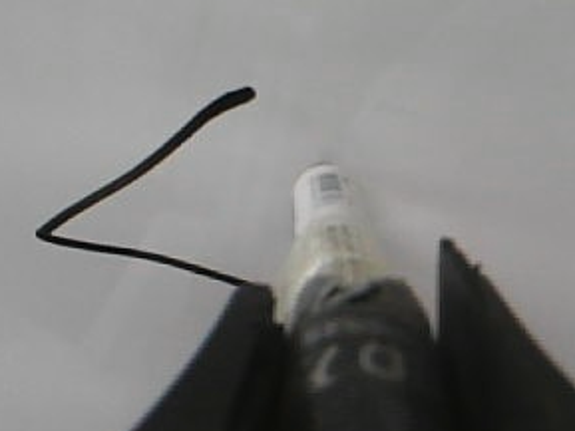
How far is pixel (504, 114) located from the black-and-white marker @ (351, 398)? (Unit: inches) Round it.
5 in

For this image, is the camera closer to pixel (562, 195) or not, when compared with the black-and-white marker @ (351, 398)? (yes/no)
no

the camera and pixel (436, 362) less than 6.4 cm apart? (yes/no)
no

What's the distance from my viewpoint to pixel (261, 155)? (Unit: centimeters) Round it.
24 cm

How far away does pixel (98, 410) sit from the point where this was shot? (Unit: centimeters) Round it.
30 cm

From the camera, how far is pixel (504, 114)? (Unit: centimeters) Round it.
21 cm

